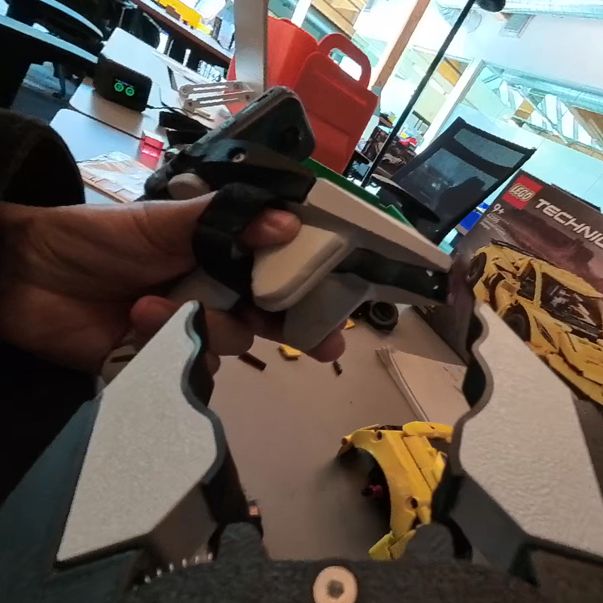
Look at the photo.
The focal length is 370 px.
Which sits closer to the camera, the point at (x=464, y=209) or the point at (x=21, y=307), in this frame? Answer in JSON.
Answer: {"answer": "point at (x=21, y=307)"}
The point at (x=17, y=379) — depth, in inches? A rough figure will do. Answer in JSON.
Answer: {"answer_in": 7}
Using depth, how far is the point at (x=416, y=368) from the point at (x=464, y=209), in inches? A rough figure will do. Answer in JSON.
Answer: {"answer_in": 35}
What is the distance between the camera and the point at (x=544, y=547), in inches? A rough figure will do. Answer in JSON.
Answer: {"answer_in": 2}
